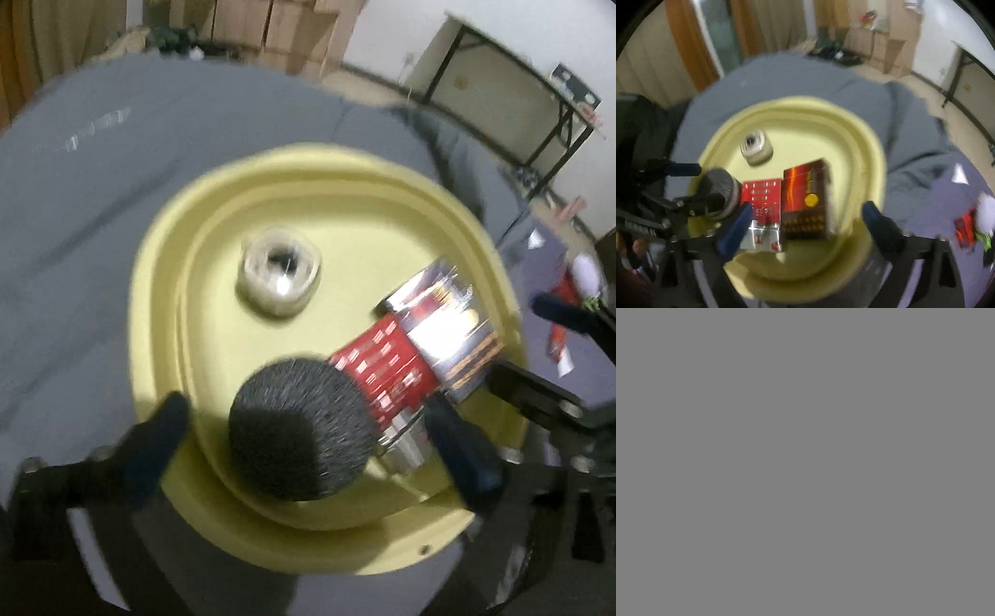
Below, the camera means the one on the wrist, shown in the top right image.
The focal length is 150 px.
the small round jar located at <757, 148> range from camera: 0.220 m
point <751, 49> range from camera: 1.129 m
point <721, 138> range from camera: 0.232 m
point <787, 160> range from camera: 0.231 m
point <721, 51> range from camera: 0.984 m
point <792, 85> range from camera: 0.364 m
